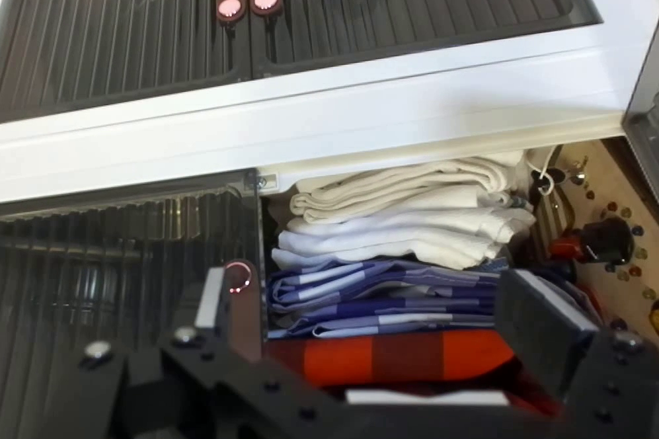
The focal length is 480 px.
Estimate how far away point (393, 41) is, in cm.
29.8
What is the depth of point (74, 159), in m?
0.303
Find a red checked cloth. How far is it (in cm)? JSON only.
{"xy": [408, 358], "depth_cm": 29.8}
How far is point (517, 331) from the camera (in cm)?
14.6
